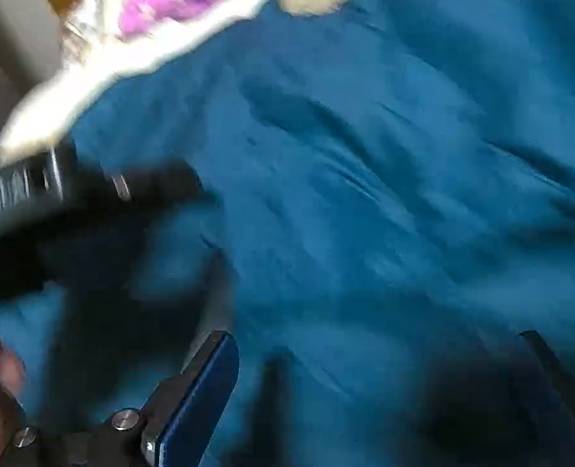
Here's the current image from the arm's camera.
Is the point at (431,240) more in the foreground than the point at (536,294)?
A. Yes B. No
Answer: B
Which is closer to where the photo was taken from, the point at (367,411) or the point at (167,417)?
A. the point at (167,417) B. the point at (367,411)
Answer: A
From the camera's point of view, is the point at (192,219) or the point at (103,181) farther away?
A. the point at (103,181) B. the point at (192,219)
Answer: B
I want to know how far the point at (167,417) is from the point at (367,411).
A. 6.5 cm B. 13.1 cm C. 1.6 cm D. 3.2 cm
Answer: A
What is the Euclidean distance between the point at (400,232) and the point at (536,294)?
A. 18.5 cm B. 33.5 cm C. 5.6 cm D. 10.2 cm
Answer: C
Between the point at (192,219) and the point at (103,181), what's the distance?
A. 2.4 cm B. 1.2 cm C. 8.9 cm D. 4.6 cm
Answer: C
